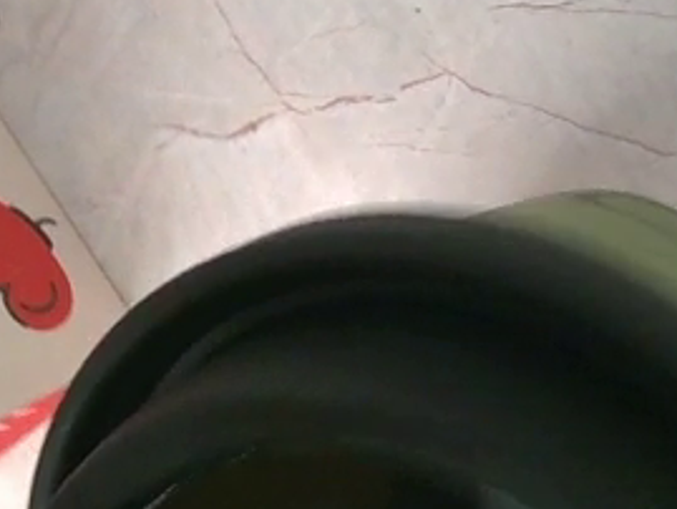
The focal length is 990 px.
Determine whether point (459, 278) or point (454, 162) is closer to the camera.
Point (459, 278)

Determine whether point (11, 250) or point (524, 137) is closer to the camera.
Point (524, 137)

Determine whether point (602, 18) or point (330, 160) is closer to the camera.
Point (602, 18)

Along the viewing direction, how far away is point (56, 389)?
Roughly 0.21 meters

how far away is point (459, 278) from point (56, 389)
Roughly 0.15 meters

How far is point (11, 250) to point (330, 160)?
Roughly 0.07 meters

